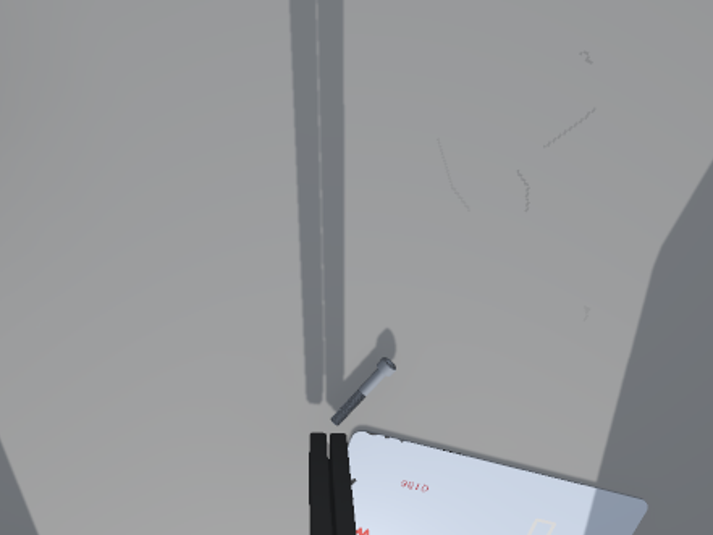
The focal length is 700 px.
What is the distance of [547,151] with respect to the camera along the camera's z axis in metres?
0.16

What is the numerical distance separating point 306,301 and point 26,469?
9.6 cm

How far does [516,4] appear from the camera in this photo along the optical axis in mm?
152

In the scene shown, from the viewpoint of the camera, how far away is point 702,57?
15.7 centimetres

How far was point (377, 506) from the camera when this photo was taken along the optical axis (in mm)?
197

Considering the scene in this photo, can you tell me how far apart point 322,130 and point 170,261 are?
49 millimetres

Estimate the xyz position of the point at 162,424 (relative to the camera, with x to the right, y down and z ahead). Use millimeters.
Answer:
(-53, 43, 185)

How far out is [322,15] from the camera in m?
0.15

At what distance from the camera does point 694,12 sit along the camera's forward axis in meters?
0.15

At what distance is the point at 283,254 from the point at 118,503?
0.09m

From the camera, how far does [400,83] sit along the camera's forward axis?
156 millimetres

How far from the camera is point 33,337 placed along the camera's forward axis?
6.87 inches

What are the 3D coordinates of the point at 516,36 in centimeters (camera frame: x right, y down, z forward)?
(3.3, -4.9, 15.4)

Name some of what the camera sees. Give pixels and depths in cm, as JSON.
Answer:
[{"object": "card", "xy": [482, 532], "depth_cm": 20.1}, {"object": "bolt", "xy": [364, 390], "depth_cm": 18.0}]
